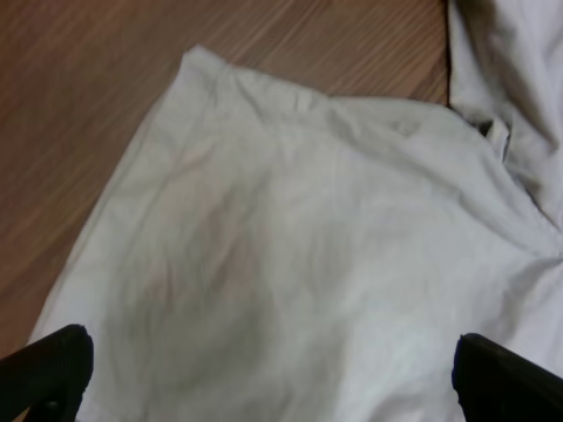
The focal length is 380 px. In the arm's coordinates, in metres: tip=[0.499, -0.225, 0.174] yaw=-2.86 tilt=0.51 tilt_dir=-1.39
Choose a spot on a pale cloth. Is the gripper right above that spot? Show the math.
Pale cloth: pixel (317, 235)
Where the gripper would land: (260, 272)
Error right in the picture ≈ 0.040 m
Error up in the picture ≈ 0.027 m
Picture right, in the arm's axes = (cos(yaw), sin(yaw)) = (cos(-2.86), sin(-2.86)) = (-0.961, -0.278)
Picture up, in the arm's axes = (-sin(yaw), cos(yaw)) = (0.278, -0.961)
Move = error right × picture right + error up × picture up = 0.040 × (-0.961, -0.278) + 0.027 × (0.278, -0.961) = (-0.031, -0.037) m
New position = tip + move = (0.499, -0.225) + (-0.031, -0.037) = (0.468, -0.262) m
Distance to move = √((-0.031)² + (-0.037)²) = 0.048 m
Lined up (within 0.02 m)? 0.048 ≥ 0.02, so no
